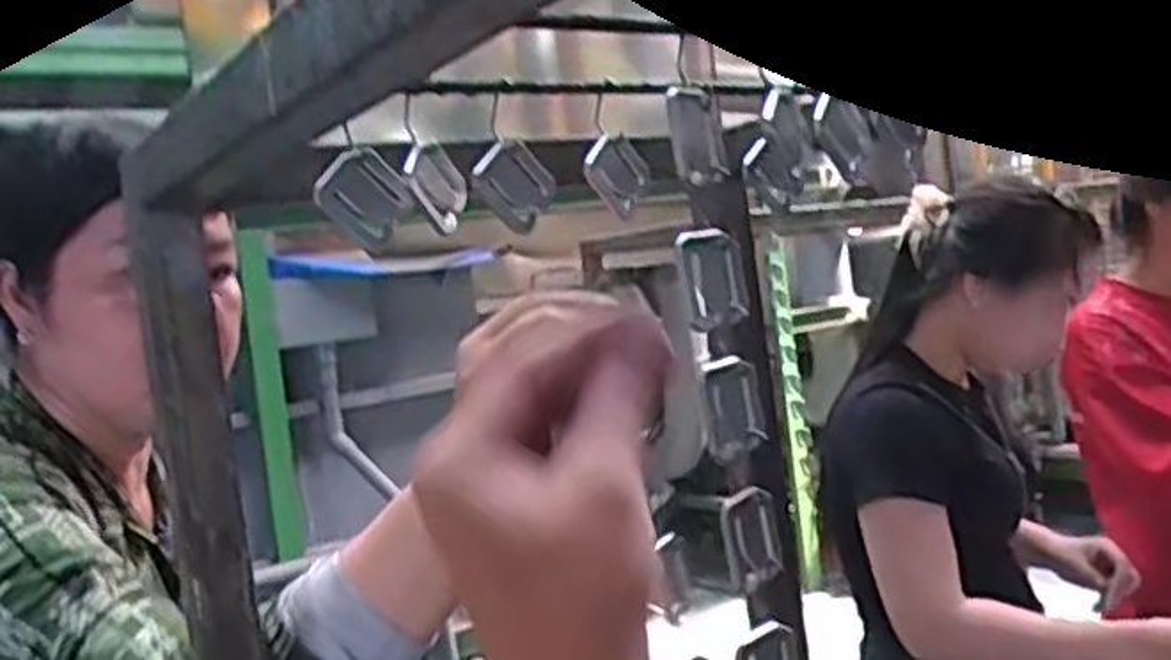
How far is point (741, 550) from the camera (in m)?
0.432
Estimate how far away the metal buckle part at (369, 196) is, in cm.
46.0
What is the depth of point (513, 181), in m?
0.496
